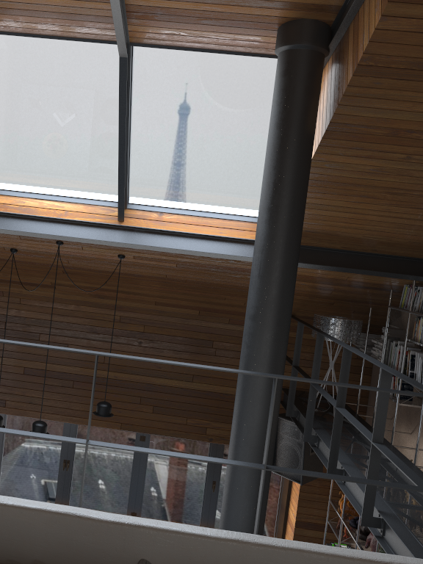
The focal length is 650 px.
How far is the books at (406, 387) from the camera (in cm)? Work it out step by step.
Edges: (398, 379), (402, 403)
Real size ≈ 22.3 cm
Size in pixels = √((402 − 398)² + (403 − 379)²) = 24 px
Depth = focal length × real size / size in pixels = 650 × 22.3 / 24 = 604.0 cm
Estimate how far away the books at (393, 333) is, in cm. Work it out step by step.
Edges: (382, 332), (405, 334)
Real size ≈ 22.9 cm
Size in pixels = √((405 − 382)² + (334 − 332)²) = 23 px
Depth = focal length × real size / size in pixels = 650 × 22.9 / 23 = 647.2 cm
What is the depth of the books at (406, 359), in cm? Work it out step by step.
Edges: (406, 346), (401, 372)
Real size ≈ 24.9 cm
Size in pixels = √((406 − 401)² + (372 − 346)²) = 26 px
Depth = focal length × real size / size in pixels = 650 × 24.9 / 26 = 622.5 cm
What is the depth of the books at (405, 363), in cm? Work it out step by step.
Edges: (406, 350), (404, 374)
Real size ≈ 21.8 cm
Size in pixels = √((406 − 404)² + (374 − 350)²) = 24 px
Depth = focal length × real size / size in pixels = 650 × 21.8 / 24 = 590.4 cm
